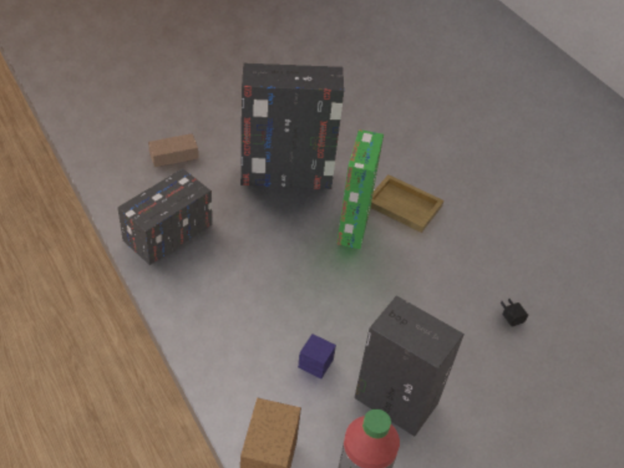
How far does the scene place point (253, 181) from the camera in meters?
1.342

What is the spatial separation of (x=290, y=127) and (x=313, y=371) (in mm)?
385

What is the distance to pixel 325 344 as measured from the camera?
43.37 inches

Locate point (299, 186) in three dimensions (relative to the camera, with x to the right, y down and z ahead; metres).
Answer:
(-0.021, -0.079, 1.351)

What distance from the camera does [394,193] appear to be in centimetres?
135.7

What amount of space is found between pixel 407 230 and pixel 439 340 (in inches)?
14.35

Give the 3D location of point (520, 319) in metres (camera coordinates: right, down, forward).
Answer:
(0.296, 0.122, 1.183)

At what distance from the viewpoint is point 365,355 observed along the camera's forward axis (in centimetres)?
101.2

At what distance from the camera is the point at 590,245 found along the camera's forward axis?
1.313 metres

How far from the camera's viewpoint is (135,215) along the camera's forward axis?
118.1cm

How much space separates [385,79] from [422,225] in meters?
0.394

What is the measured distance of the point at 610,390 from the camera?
1.132 m

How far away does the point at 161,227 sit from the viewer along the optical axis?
1184 millimetres

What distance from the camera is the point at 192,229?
4.099ft

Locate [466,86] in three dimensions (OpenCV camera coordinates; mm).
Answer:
(290, -278, 1571)

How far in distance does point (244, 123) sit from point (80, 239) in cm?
95.7
